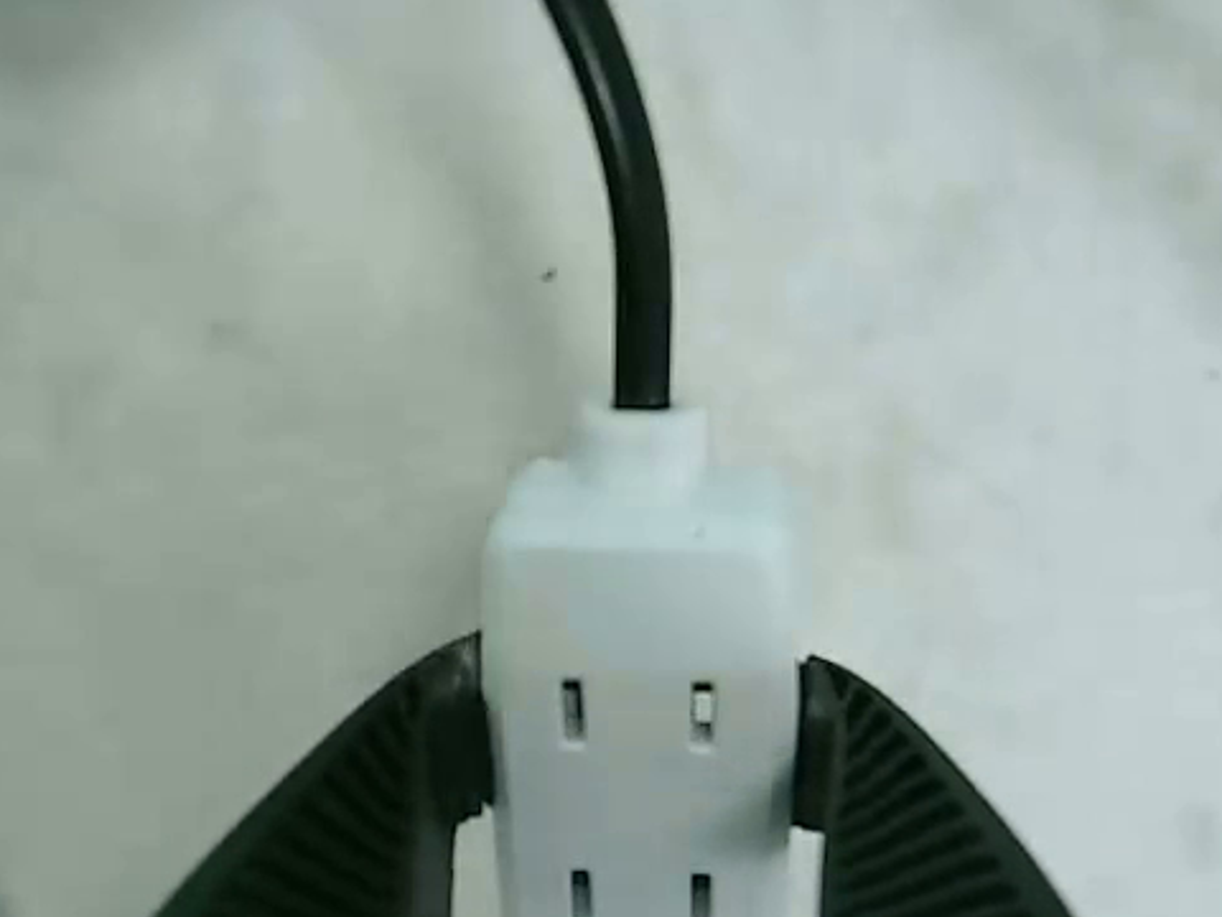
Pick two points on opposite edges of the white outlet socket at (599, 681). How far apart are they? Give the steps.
True size ≈ 3.3 cm
Endpoints: (482, 681), (795, 681)
Size in the image = 795 - 482 = 313 px
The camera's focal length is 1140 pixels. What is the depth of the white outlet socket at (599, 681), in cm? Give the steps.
Distance = focal length × true size / size in the image = 1140 × 3.3 / 313 = 12.0 cm
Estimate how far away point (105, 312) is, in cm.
13.1
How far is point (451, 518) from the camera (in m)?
0.137
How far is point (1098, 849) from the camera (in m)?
0.149
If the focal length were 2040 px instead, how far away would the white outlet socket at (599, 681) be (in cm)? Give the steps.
Distance = focal length × true size / size in the image = 2040 × 3.3 / 313 = 21.5 cm
